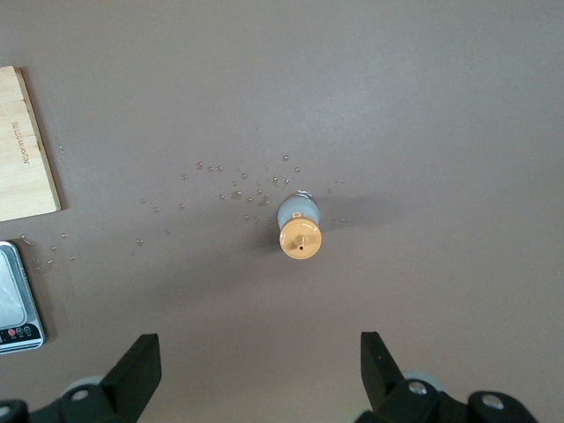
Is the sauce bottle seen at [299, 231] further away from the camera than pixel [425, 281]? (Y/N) N
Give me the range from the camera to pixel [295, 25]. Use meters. 0.536
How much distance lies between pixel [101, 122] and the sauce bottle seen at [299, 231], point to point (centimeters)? 39.5
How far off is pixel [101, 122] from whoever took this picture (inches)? 22.4
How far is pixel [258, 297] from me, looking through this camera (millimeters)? 617
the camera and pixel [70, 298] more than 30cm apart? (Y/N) Y
